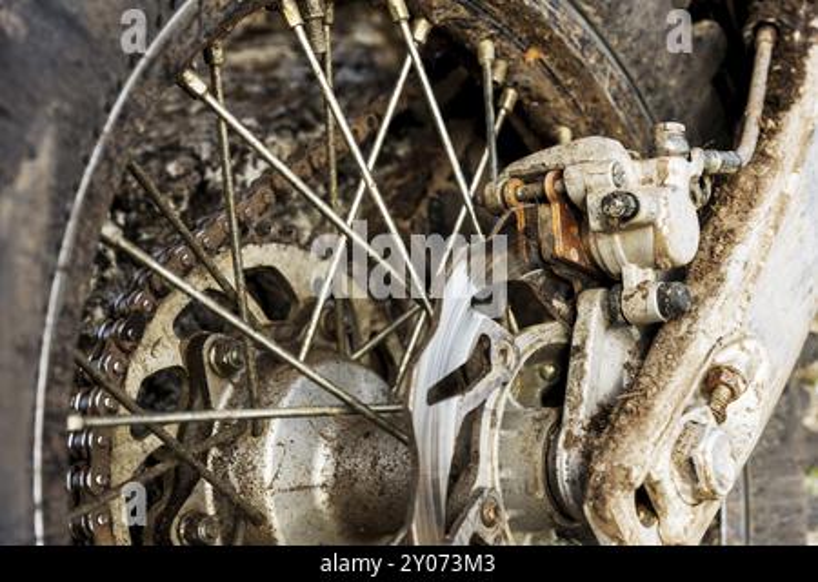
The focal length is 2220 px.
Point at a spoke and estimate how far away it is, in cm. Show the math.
Position in the image: (235, 228)
Opposite edges: (213, 46), (257, 435)
Size in the image = √((257 − 213)² + (435 − 46)²) = 391 px
Physical size ≈ 18.0 cm
Depth = focal length × physical size / size in the image = 2220 × 18.0 / 391 = 102.2 cm
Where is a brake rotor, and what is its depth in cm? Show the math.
Position in the image: (484, 419)
Opposite edges: (484, 244), (484, 542)
Size in the image = 542 − 244 = 298 px
Physical size ≈ 13.6 cm
Depth = focal length × physical size / size in the image = 2220 × 13.6 / 298 = 101.3 cm
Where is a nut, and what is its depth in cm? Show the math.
Position in the image: (724, 390)
Opposite edges: (718, 422), (728, 366)
Size in the image = √((728 − 718)² + (422 − 366)²) = 57 px
Physical size ≈ 2.7 cm
Depth = focal length × physical size / size in the image = 2220 × 2.7 / 57 = 105.2 cm
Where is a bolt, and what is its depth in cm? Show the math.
Position in the image: (713, 462)
Opposite edges: (711, 426), (717, 497)
Size in the image = √((717 − 711)² + (497 − 426)²) = 71 px
Physical size ≈ 3.2 cm
Depth = focal length × physical size / size in the image = 2220 × 3.2 / 71 = 100.1 cm
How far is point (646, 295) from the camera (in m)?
1.022
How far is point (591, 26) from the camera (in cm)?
111.0
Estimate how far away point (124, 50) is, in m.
0.901
